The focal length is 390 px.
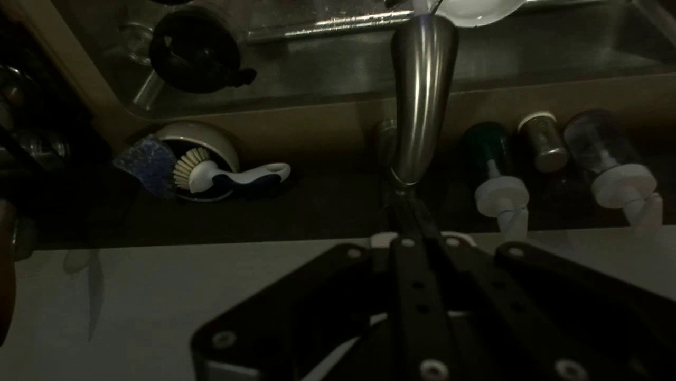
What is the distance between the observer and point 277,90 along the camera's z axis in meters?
0.540

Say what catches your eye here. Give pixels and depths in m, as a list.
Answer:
- faucet spout (425, 98): 0.277 m
- wall (174, 296): 0.538 m
- scrub brush (232, 177): 0.534 m

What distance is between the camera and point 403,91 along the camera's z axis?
0.282m

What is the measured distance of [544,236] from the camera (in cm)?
51.2

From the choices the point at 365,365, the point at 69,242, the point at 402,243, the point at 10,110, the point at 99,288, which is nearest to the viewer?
the point at 365,365

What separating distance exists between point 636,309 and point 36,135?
61.0 cm

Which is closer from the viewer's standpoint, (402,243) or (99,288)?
(402,243)

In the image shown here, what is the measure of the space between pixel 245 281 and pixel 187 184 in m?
0.155

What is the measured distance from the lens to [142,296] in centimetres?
54.4

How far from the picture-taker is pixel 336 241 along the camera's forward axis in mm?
549

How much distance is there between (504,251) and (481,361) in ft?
0.162

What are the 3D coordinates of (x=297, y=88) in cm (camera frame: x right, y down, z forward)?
(-6.1, -14.4, 54.1)

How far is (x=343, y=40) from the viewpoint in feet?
1.968

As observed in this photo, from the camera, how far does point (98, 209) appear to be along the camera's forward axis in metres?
0.629

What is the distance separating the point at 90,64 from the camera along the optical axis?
18.70 inches

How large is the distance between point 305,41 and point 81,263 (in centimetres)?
48.7

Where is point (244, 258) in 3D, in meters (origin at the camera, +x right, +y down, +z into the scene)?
(-0.138, 0.097, 0.557)

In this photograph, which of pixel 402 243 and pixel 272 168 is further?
pixel 272 168
